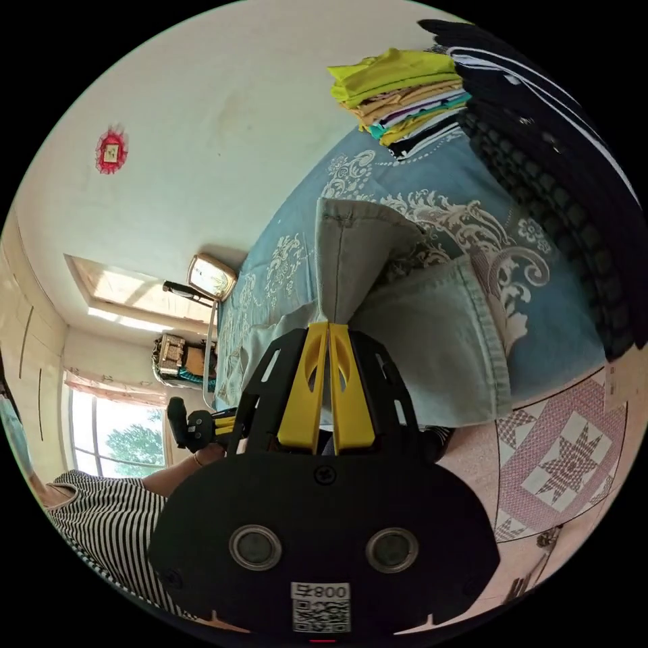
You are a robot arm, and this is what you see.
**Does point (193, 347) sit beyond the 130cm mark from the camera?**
Yes.

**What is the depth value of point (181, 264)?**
116.2cm.

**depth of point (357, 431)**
6.3cm.

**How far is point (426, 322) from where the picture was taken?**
24.8cm.

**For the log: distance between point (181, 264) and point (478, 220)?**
170.0cm.

